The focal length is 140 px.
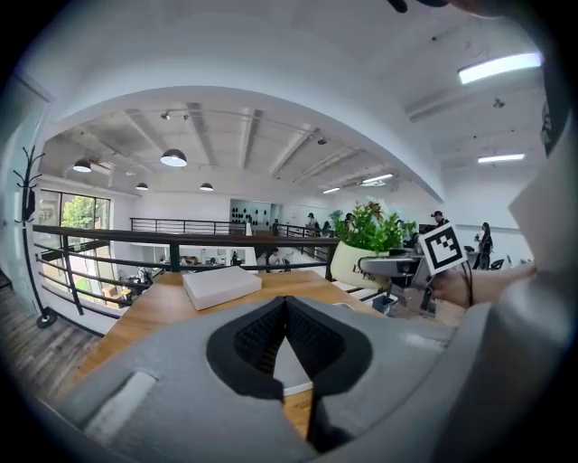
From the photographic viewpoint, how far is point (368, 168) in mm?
4767

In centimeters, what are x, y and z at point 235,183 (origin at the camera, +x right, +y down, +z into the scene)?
(-270.8, -242.6, 665.1)

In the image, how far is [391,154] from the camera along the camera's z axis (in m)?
1.55

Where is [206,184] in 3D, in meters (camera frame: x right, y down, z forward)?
(-3.354, -1.859, 5.037)

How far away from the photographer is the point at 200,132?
3330 mm

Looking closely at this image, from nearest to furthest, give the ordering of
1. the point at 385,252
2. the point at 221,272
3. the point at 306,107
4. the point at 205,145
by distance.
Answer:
the point at 385,252 → the point at 221,272 → the point at 306,107 → the point at 205,145

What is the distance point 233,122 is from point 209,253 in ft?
27.48

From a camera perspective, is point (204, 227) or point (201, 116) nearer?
point (201, 116)

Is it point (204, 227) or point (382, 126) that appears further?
point (204, 227)

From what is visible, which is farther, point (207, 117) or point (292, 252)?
point (292, 252)

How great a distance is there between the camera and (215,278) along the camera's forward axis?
630 mm

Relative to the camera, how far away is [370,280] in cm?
23.7

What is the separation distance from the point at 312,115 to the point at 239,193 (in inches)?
249.97

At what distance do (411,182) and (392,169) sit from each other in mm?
1178

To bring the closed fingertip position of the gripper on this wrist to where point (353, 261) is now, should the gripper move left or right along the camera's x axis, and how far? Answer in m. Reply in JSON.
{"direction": "right", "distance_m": 0.121}

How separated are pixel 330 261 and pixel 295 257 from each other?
371.9cm

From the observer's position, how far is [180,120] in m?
2.56

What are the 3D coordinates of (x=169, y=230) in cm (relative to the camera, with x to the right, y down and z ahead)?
(-596.9, 2.0, 565.8)

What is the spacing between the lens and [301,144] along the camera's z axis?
4119mm

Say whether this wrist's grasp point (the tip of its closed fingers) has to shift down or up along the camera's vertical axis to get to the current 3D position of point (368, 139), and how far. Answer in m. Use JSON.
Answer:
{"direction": "up", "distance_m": 1.178}

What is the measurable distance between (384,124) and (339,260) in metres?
2.48

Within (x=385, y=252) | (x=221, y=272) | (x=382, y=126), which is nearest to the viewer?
(x=385, y=252)

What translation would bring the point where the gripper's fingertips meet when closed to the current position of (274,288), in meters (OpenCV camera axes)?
(-0.082, 0.275, 0.611)

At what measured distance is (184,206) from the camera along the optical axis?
19.241ft

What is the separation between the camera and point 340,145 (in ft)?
12.57

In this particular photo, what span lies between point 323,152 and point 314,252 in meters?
3.54

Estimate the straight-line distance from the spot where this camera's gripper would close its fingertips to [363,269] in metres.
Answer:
0.18
